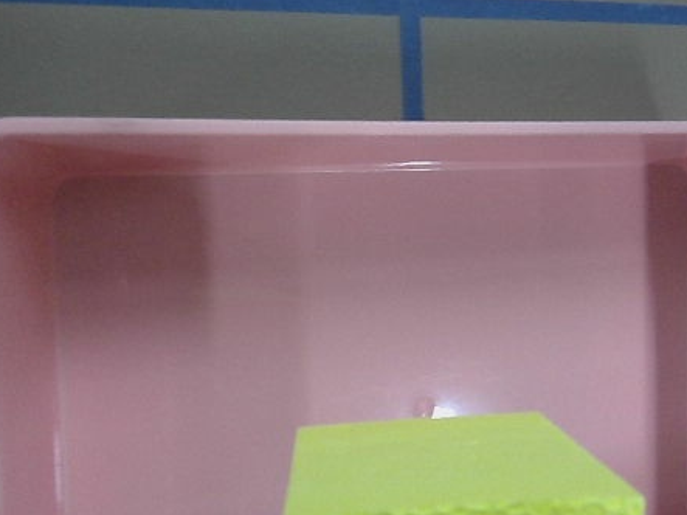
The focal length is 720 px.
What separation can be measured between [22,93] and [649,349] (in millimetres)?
312

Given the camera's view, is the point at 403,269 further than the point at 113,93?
Yes

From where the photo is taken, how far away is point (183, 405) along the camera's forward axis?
0.304 m

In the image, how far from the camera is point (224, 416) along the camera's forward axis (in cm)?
30.8

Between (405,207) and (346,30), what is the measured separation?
3.25 inches

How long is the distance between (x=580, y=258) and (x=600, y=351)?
1.91 inches

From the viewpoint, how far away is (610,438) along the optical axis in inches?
14.03

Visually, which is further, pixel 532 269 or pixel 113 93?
pixel 532 269

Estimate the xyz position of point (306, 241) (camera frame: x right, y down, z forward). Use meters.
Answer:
(-0.016, -0.007, 0.315)

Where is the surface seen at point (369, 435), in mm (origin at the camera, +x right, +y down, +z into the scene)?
(7, 46, 185)

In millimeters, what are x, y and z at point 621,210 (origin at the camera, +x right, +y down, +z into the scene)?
(141, -24, 355)

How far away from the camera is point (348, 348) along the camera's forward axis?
32.2cm

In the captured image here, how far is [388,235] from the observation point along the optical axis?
0.324m

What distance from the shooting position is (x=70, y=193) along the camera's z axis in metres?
0.289

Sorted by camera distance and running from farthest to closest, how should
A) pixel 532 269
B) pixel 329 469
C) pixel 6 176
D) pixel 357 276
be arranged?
pixel 532 269, pixel 357 276, pixel 6 176, pixel 329 469

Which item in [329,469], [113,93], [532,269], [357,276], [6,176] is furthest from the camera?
[532,269]

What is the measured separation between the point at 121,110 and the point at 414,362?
0.543ft

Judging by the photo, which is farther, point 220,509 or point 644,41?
point 644,41

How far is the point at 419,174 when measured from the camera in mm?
325

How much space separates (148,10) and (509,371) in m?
0.226

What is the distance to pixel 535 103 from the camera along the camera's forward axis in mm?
345

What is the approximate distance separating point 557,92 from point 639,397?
161mm

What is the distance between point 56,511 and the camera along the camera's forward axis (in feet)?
0.952
